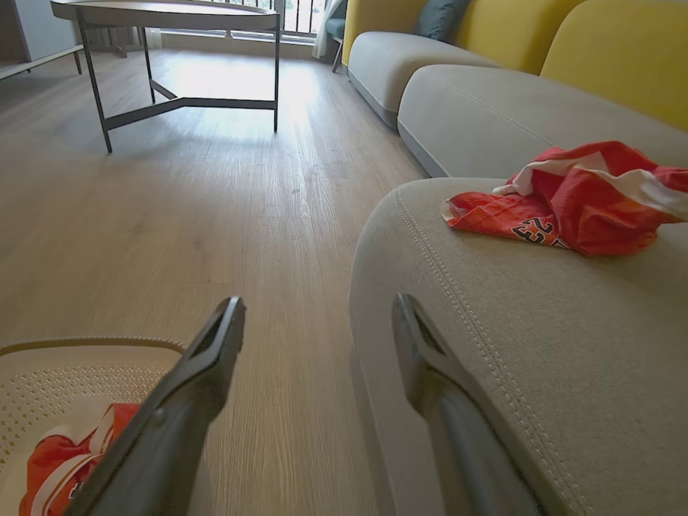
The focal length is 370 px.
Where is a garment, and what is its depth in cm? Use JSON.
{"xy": [589, 201], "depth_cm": 34.2}
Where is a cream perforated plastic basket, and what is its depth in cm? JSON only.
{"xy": [28, 386], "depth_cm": 46.7}
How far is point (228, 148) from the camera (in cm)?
149.2
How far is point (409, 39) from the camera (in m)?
2.100
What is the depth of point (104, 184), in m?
1.170
